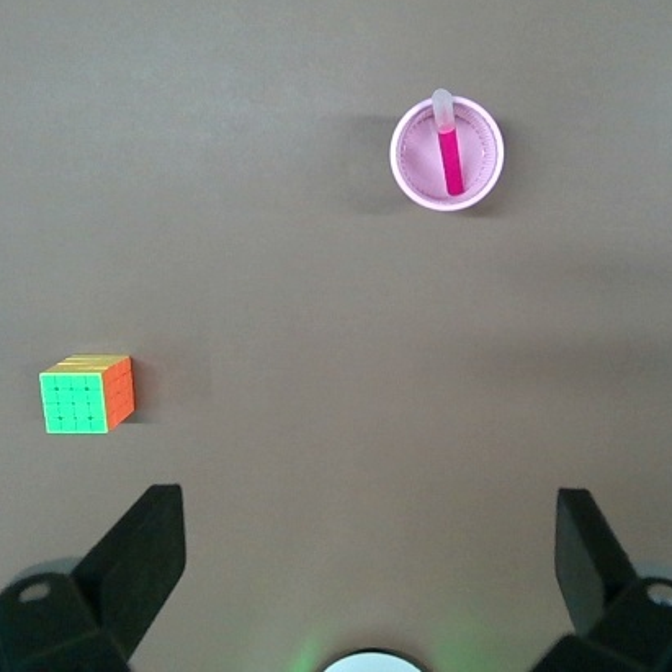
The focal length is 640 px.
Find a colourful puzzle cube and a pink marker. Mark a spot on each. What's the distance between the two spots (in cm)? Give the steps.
Colourful puzzle cube: at (87, 393), depth ~ 58.7 cm
Pink marker: at (440, 100), depth ~ 48.7 cm
Offset across the image ~ 40.4 cm
Depth offset = 58.7 - 48.7 = 10.0 cm
Total distance = sqrt(offset across the image**2 + depth offset**2) = sqrt(40.4**2 + 10.0**2) = 41.6 cm
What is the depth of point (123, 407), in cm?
62.5
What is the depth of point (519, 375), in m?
0.637
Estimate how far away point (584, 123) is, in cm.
59.2
